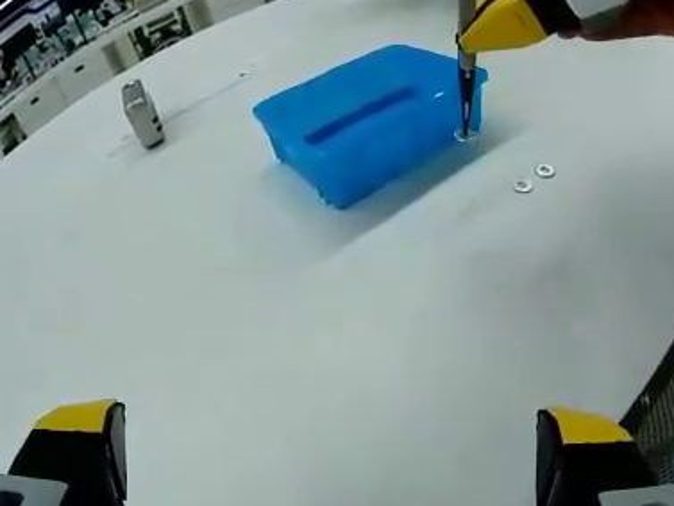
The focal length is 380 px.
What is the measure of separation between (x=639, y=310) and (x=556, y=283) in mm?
57

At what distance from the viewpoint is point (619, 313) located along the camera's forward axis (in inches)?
6.69

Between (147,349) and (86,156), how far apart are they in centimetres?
41.9

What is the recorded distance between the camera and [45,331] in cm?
26.2

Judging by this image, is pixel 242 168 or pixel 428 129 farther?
pixel 242 168

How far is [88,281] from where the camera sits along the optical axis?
0.953ft

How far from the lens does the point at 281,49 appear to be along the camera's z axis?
0.555 m

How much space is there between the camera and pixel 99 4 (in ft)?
10.288

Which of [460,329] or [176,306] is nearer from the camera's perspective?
[460,329]

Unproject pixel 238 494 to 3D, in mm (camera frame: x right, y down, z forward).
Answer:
(-49, 124, 161)

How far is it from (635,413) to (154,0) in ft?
13.724

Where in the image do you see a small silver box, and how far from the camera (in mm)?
(143, 113), 387 mm

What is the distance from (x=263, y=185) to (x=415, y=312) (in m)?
0.177

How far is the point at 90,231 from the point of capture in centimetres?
34.1

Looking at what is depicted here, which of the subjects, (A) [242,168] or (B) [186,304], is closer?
(B) [186,304]

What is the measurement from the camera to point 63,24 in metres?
2.972

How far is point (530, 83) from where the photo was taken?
1.110 ft

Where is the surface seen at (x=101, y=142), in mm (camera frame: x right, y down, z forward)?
(-379, -171, 502)
